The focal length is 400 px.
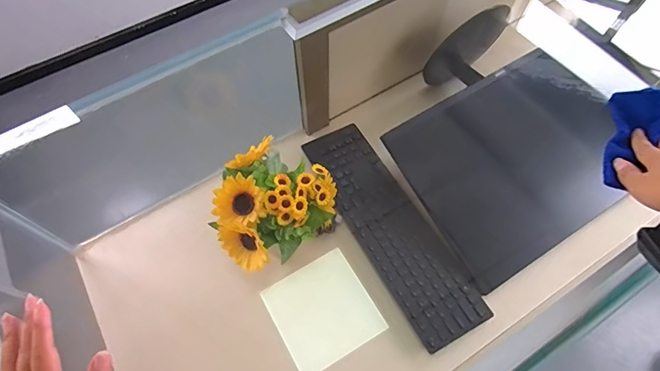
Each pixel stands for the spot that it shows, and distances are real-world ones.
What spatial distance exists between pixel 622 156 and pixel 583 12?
2.419 metres

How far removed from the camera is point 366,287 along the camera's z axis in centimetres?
69.9

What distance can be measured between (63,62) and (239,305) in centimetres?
176.0

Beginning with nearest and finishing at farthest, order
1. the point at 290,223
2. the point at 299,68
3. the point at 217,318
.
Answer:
the point at 290,223 → the point at 299,68 → the point at 217,318

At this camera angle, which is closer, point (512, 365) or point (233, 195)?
point (512, 365)

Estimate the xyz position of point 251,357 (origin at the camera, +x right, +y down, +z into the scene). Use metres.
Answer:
(-0.146, 0.321, 0.740)

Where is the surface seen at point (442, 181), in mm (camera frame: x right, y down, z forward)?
(199, -6, 720)

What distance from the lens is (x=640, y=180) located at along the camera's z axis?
0.407 m

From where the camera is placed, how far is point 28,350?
33.0 centimetres

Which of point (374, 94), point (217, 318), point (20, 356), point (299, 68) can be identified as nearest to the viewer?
point (20, 356)

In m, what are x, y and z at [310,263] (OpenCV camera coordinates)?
(-0.037, 0.144, 0.732)

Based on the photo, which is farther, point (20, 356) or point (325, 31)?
point (325, 31)

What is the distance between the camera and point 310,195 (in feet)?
1.979

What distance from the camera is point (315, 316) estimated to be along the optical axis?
72.0 cm

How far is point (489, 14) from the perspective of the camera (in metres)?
0.843

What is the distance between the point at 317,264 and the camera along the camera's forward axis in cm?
73.1

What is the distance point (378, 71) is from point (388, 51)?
0.047m

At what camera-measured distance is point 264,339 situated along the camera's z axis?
2.450 feet

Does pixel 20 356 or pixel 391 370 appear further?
pixel 391 370

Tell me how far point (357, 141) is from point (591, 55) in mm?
2291

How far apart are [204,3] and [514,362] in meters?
2.168

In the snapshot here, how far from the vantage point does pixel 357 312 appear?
27.56 inches

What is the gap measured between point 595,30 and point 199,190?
96.57 inches
